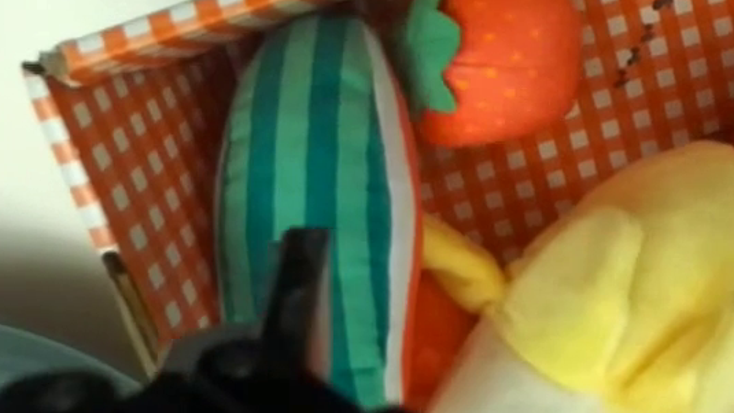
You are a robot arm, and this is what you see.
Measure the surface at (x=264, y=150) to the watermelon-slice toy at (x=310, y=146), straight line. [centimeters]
Best guess: 1.2 cm.
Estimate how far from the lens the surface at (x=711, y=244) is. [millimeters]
The camera is 246 mm from the surface at (x=711, y=244).
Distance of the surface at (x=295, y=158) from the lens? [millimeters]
Estimated at 244 mm.
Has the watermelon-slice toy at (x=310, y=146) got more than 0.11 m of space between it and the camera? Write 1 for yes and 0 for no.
1
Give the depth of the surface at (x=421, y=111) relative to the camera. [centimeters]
Looks like 26.9 cm.
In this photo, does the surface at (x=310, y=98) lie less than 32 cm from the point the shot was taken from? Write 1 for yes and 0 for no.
1
